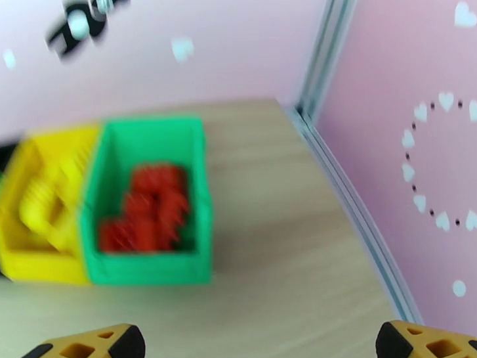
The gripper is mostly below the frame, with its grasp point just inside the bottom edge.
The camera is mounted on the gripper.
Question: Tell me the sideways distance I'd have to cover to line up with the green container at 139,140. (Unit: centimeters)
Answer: left by 13.8

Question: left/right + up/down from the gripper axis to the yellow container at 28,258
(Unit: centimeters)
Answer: left by 22.5, down by 4.8

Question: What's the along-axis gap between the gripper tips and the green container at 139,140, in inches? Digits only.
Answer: 9.5

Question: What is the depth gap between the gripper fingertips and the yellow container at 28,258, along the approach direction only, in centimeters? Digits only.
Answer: 9.0

